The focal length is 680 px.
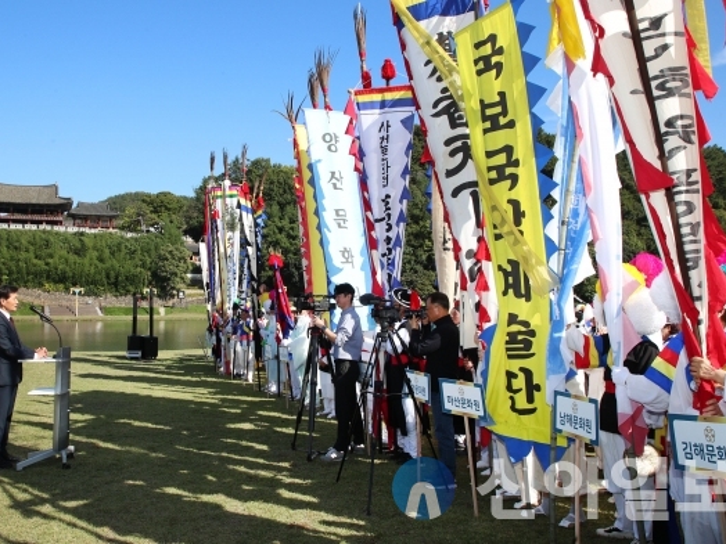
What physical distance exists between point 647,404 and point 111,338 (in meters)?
32.1

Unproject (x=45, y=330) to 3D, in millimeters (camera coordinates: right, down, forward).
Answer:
(-17335, 3171, 36837)

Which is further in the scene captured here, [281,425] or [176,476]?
[281,425]

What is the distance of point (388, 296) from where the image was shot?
7.90 metres

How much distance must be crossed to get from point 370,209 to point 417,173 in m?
24.9

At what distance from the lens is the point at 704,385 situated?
3.48 metres

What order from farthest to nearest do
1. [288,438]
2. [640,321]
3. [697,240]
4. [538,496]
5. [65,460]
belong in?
[288,438], [65,460], [538,496], [640,321], [697,240]

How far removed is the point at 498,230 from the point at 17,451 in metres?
6.08

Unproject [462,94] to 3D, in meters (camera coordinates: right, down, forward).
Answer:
(0.85, -1.52, 5.90)

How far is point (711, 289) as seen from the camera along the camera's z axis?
138 inches

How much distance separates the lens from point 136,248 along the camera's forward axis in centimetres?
6220

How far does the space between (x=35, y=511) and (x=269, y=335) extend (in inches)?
322

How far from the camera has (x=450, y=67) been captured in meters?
6.03

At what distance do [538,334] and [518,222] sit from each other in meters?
0.84

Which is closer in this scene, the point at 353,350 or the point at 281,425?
the point at 353,350

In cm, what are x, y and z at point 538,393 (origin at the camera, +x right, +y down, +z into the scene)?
(129, 89, 505)

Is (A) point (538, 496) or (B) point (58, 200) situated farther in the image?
(B) point (58, 200)

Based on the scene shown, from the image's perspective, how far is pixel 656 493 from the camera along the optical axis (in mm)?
4418

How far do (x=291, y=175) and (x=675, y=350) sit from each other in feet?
147

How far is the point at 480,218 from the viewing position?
6011 millimetres

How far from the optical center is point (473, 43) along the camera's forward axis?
5.30 meters

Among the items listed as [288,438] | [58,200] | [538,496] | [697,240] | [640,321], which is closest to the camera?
[697,240]

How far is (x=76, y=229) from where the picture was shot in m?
68.6
